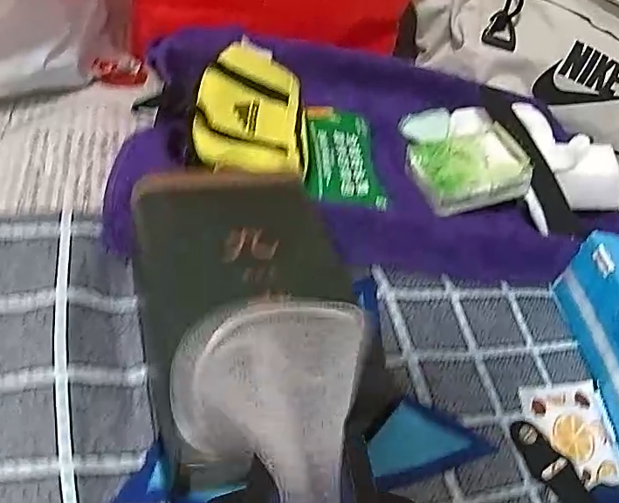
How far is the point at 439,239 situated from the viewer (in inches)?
11.53

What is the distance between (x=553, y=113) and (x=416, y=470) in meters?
0.402

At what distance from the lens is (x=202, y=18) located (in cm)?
39.9

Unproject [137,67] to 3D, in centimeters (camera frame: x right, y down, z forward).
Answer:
(-13.8, -15.2, 40.3)

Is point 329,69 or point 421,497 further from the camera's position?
point 329,69

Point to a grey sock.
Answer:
(289, 398)

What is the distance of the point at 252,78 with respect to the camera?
331 millimetres

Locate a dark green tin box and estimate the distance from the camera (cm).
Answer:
(230, 249), 20.4 cm

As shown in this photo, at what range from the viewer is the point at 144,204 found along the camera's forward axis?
0.214 metres

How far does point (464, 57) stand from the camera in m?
0.459

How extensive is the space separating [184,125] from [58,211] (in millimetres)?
84

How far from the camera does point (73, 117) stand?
0.344 meters

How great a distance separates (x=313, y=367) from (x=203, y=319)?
5.9 cm

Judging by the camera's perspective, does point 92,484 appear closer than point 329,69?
Yes

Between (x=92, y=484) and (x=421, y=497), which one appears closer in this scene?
(x=92, y=484)

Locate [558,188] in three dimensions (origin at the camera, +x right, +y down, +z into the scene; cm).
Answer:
(17.5, -4.8, 34.9)

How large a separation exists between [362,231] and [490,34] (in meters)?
0.288

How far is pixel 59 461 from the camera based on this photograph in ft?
0.603

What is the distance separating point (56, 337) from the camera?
0.706 feet
